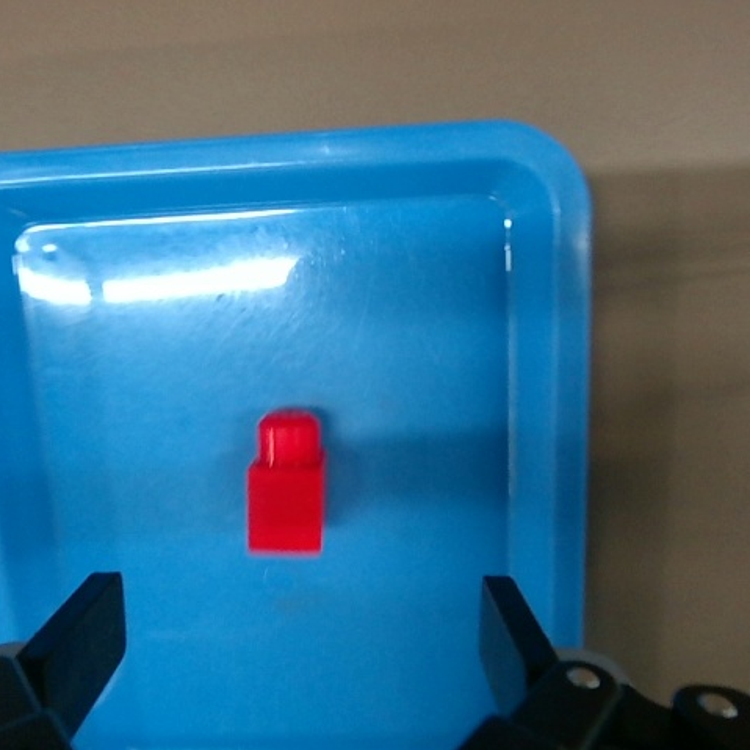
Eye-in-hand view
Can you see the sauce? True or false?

false

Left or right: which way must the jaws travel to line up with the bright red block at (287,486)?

left

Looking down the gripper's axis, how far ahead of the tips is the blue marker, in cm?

blue marker not found

